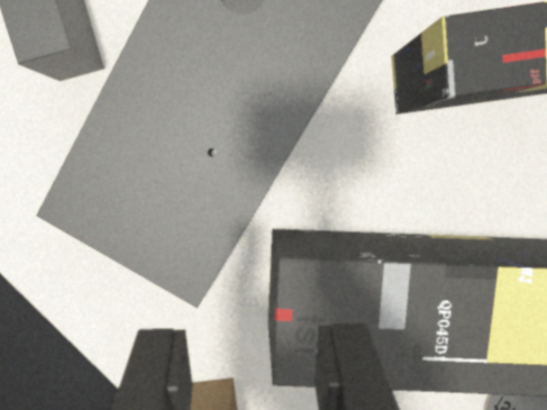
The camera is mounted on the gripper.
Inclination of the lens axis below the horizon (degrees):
85
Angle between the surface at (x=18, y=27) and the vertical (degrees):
90
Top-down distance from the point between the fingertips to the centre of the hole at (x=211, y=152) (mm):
56
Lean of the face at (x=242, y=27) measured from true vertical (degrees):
90
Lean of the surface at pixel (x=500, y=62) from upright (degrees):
90
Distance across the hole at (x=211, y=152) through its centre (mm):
5
